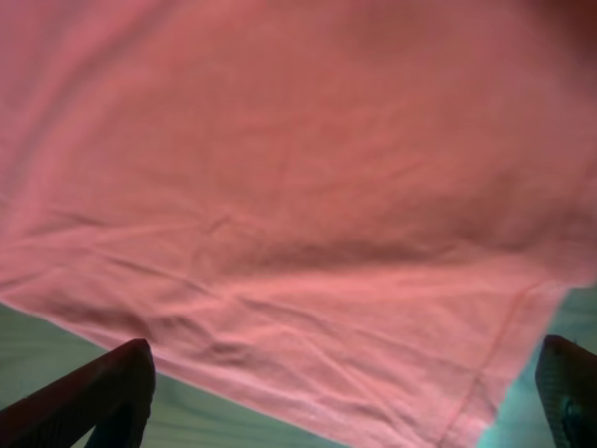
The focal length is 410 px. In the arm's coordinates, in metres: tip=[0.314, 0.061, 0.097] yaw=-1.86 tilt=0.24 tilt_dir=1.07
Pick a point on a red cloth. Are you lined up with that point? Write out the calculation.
Red cloth: pixel (297, 187)
Spot straight below the gripper: (396, 212)
Gap right in the image ≈ -0.050 m
Gap up in the image ≈ 0.009 m
Image right, in the arm's axes = (cos(yaw), sin(yaw)) = (cos(-1.86), sin(-1.86)) = (-0.285, -0.958)
Image up, in the arm's axes = (-sin(yaw), cos(yaw)) = (0.958, -0.285)
Move = gap right · image right + gap up · image up = -0.050 · (-0.285, -0.958) + 0.009 · (0.958, -0.285) = (0.023, 0.045) m
Target = tip + move = (0.314, 0.061) + (0.023, 0.045) = (0.337, 0.106) m
Distance to move = √(0.023² + 0.045²) = 0.051 m
Lined up (within 0.02 m)? 0.051 ≥ 0.02, so no
